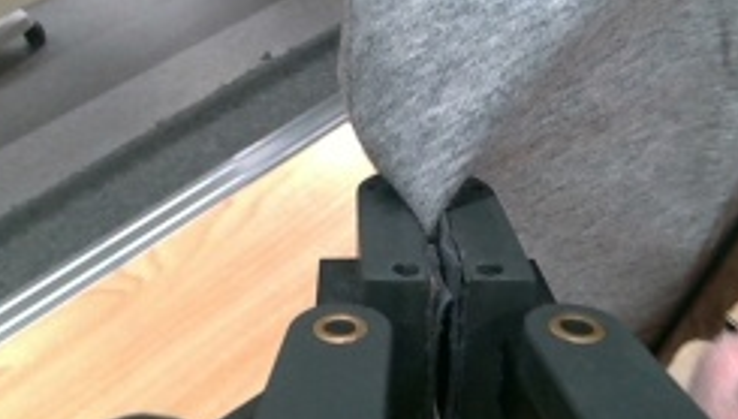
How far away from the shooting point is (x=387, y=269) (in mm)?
83

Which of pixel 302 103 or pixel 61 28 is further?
pixel 61 28

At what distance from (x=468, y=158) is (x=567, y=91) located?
25mm

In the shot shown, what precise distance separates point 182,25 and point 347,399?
1698mm

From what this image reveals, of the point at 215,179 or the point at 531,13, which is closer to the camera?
the point at 531,13

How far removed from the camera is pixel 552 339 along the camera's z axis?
71 mm

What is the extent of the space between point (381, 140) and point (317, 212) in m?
0.303

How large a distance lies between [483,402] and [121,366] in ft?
0.985

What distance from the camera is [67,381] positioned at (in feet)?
1.106

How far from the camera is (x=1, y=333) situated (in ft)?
3.485

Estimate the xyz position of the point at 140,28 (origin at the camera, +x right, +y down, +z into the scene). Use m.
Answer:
(-0.584, -0.462, 1.629)

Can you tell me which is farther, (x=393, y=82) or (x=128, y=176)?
(x=128, y=176)

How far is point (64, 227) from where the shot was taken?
120.8cm

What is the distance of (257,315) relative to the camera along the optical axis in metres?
0.354

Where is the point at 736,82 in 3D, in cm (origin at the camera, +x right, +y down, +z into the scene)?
(7.1, -2.5, 12.7)

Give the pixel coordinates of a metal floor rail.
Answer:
[16, 308]

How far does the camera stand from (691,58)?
0.120 meters

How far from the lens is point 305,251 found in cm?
38.0
